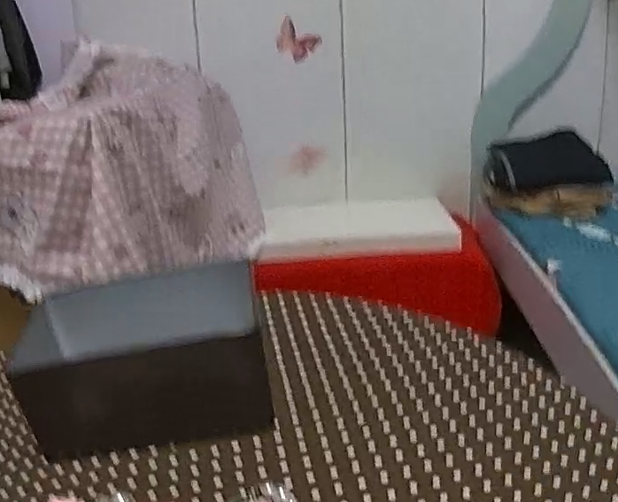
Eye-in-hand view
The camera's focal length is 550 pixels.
Tell me the distance from the viewpoint to the surface at (523, 20).
Answer: Seen from the camera, the surface at (523, 20) lies at a depth of 4.7 ft.
What distance is the dark box at (146, 391) from the camera at?
Answer: The z-distance from the camera to the dark box at (146, 391) is 0.9 ft.
Let me know the depth of the surface at (329, 243).
Answer: The surface at (329, 243) appears at a camera distance of 4.6 ft.
Taking depth into account, what's the distance between the dark box at (146, 391) and the surface at (329, 243)?
Answer: The dark box at (146, 391) and the surface at (329, 243) sit about 3.7 ft from each other.
Is the gap between the camera and the surface at (124, 371) smaller than 2 ft? Yes or no?
Answer: yes
Does the surface at (2, 42) fall at a range of less than 2 ft from the camera? Yes or no?
Answer: no
Camera distance of the surface at (72, 36)?
Answer: From where the picture was taken, the surface at (72, 36) is about 4.6 ft away.
Could you estimate how far the surface at (221, 466) is from the camera?
Answer: Relative to the camera, the surface at (221, 466) sits at a depth of 0.9 ft.
